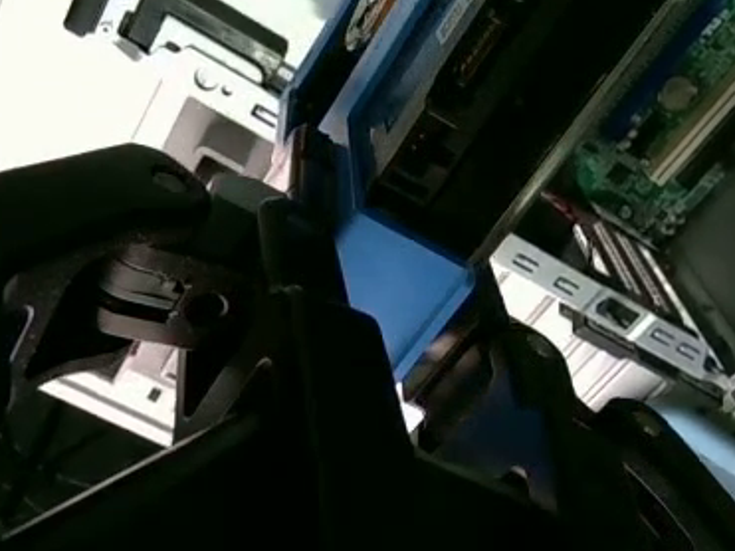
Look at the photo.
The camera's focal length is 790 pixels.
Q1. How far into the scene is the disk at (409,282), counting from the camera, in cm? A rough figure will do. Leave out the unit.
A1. 14

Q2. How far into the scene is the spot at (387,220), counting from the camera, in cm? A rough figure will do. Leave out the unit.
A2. 13

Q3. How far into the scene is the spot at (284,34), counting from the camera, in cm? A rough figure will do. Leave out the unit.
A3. 30

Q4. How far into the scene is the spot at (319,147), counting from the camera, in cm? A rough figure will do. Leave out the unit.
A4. 15

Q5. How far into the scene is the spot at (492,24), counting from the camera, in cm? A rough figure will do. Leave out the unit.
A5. 13

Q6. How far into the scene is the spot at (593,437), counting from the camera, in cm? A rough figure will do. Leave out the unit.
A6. 11

